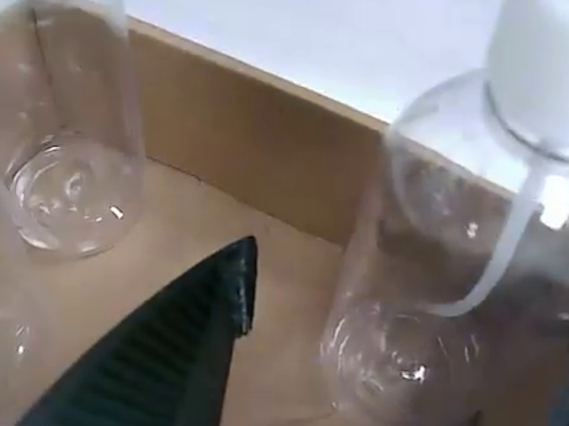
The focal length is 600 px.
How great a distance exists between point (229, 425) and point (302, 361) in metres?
0.02

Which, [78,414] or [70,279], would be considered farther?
[70,279]

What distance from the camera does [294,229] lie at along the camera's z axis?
0.599ft

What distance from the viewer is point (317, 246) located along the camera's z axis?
0.589ft

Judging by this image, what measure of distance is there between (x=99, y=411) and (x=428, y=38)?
0.694 ft

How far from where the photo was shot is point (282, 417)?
0.496 ft

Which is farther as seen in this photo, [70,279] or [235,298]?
[70,279]

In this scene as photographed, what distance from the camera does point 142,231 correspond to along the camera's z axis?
0.18 m

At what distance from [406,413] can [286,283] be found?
0.05 meters

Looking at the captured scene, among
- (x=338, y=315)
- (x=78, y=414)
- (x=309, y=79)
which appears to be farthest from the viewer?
(x=309, y=79)

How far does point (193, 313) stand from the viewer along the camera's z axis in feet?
0.36

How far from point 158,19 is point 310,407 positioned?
0.16 metres

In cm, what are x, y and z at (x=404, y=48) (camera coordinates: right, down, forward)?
(4.9, -6.8, 24.6)

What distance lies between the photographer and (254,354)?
0.16 meters

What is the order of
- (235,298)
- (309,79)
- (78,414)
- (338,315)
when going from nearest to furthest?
1. (78,414)
2. (235,298)
3. (338,315)
4. (309,79)

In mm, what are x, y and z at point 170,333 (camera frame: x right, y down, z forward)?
(-20, 21, 105)

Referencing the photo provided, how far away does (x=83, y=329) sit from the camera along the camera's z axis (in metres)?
0.16

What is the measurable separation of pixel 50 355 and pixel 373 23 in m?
0.18

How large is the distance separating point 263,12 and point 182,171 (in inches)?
3.68

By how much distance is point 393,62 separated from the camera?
0.24m

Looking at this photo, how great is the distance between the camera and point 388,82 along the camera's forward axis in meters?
0.23

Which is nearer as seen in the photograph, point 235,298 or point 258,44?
point 235,298

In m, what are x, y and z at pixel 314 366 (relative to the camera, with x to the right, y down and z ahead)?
(0.008, 0.040, 0.159)
